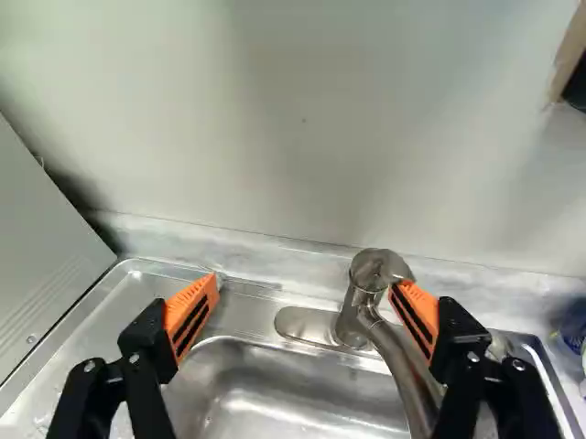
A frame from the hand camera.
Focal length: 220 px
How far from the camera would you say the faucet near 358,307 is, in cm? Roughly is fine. I'd say 27 centimetres.
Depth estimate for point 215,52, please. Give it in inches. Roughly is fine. That's 9 inches.
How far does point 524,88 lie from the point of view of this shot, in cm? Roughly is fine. It's roughly 20 centimetres from the lens.
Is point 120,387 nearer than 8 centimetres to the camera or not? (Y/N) N.
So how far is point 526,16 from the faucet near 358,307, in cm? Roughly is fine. Looks like 32 centimetres.
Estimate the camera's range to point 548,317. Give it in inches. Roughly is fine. About 14 inches from the camera.
